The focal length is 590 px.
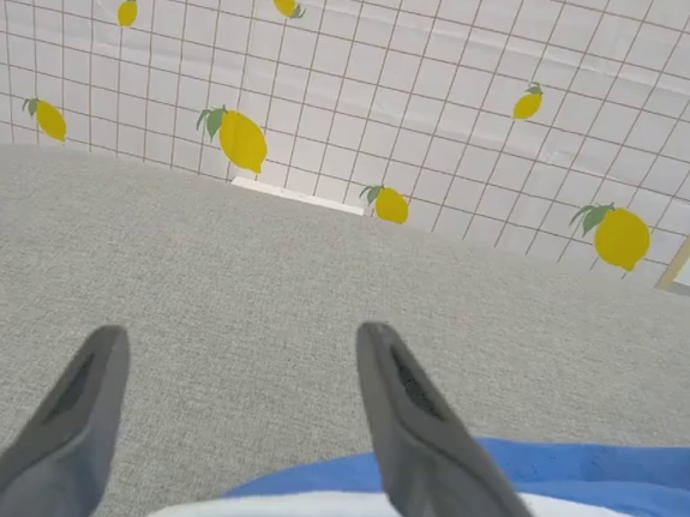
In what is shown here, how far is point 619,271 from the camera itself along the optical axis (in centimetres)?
97.4

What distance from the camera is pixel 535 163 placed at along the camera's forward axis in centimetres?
91.6

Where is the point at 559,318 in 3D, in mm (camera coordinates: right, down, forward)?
(123, 36, 374)

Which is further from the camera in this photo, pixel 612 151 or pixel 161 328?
pixel 612 151

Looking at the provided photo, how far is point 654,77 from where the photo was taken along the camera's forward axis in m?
0.85

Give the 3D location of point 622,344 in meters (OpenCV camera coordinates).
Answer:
(0.153, 0.049, 0.364)

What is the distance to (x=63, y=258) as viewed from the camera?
30.0cm

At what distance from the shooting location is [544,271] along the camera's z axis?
43.9cm

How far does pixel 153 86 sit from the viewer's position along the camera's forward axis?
0.90m

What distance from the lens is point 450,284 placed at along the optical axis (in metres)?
0.37

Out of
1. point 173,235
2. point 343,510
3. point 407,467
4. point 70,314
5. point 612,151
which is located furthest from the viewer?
point 612,151

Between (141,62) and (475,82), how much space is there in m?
0.49

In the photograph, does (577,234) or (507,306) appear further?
(577,234)

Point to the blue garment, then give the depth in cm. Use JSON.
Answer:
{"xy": [654, 502], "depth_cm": 21.3}

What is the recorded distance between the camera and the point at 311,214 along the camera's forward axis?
432 millimetres

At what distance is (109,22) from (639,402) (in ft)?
2.77

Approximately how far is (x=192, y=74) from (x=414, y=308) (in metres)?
0.68

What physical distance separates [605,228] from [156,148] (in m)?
0.70
